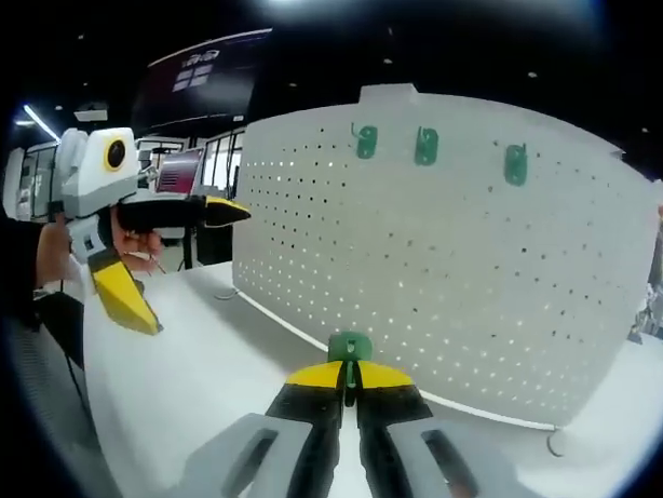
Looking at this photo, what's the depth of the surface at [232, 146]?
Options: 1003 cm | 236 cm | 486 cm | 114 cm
486 cm

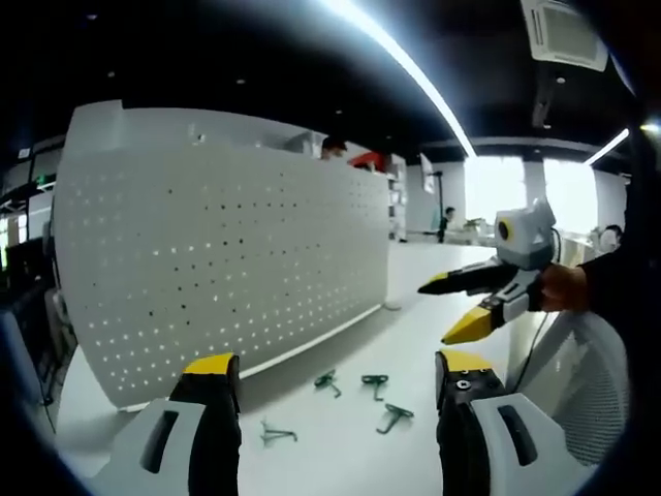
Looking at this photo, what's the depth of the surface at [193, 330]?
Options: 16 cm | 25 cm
25 cm

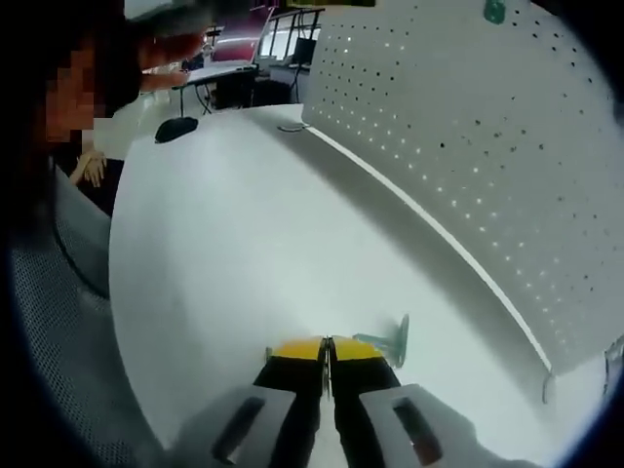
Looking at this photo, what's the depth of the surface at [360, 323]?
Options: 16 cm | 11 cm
16 cm

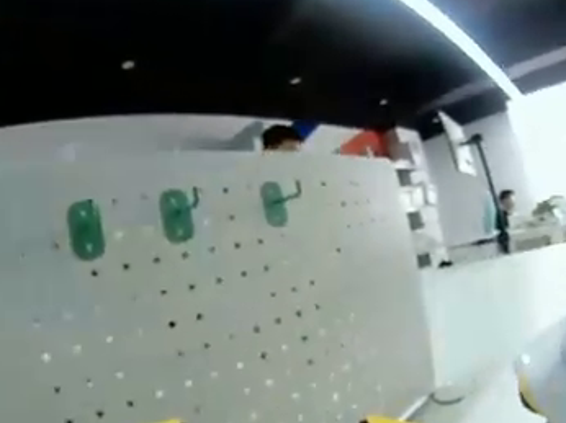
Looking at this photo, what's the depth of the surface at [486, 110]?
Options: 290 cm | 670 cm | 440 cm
440 cm

